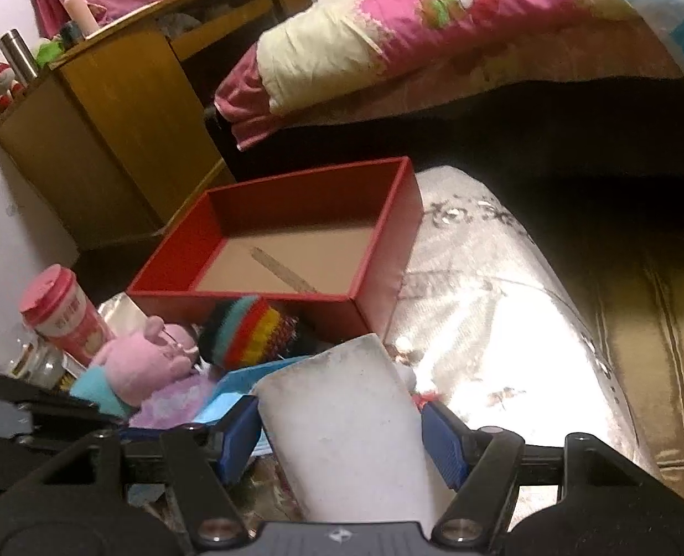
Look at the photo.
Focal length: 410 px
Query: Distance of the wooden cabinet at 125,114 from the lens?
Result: It's about 82.0 cm away.
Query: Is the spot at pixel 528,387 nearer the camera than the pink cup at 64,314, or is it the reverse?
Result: The closer one is the spot at pixel 528,387.
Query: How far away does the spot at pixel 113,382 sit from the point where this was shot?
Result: Somewhere near 31.6 cm.
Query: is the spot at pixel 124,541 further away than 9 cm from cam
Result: no
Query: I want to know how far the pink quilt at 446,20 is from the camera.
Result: The camera is 41.6 cm from the pink quilt at 446,20.
